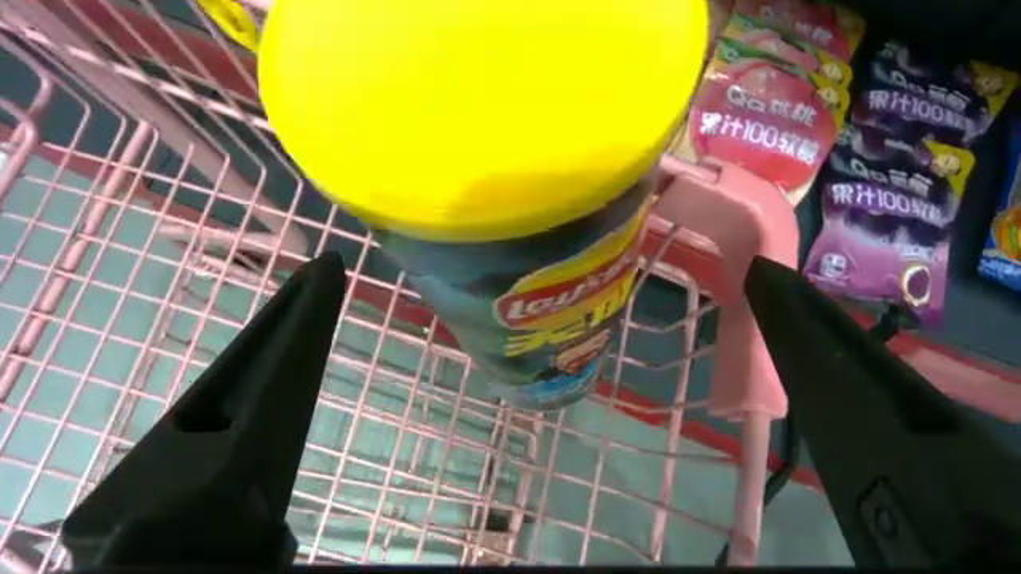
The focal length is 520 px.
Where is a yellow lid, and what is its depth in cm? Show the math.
Location: (473, 114)
Endpoints: (270, 121), (678, 121)
Size in pixels = 678 - 270 = 408 px
Physical size: about 6.0 cm
Distance = focal length * physical size / size in pixels = 520 * 6.0 / 408 = 7.6 cm
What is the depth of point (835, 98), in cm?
39.9
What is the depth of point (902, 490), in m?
0.079
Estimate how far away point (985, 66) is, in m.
0.442
